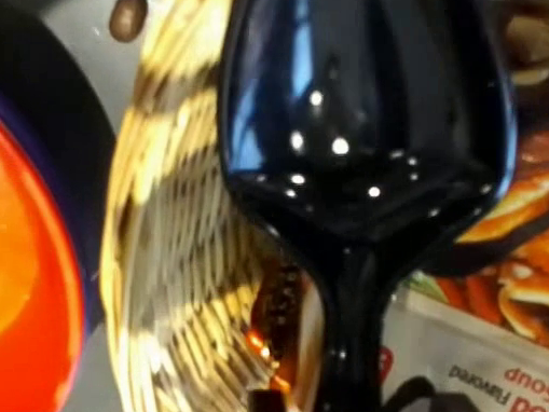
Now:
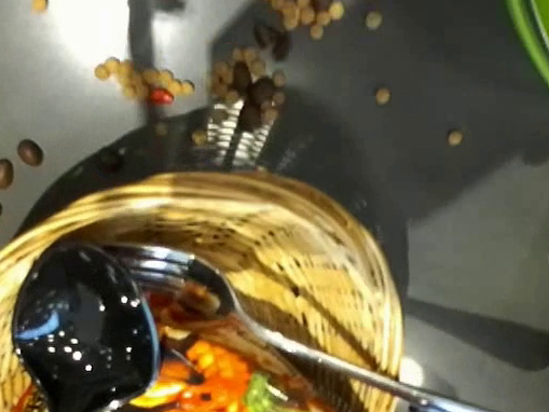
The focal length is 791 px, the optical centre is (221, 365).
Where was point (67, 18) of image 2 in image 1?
out of view
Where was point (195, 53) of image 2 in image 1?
out of view
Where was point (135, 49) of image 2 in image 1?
out of view
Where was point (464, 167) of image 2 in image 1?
out of view
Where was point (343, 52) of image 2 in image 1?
out of view
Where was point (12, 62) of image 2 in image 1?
out of view
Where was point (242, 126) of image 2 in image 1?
out of view
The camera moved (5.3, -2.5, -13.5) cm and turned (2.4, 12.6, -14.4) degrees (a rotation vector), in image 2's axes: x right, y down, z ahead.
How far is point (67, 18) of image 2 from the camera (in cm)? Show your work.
Same point in image 1: out of view, so can't triangulate
Estimated depth ~ 29.0 cm
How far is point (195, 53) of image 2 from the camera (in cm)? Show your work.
Same point in image 1: out of view, so can't triangulate
Estimated depth ~ 29.5 cm
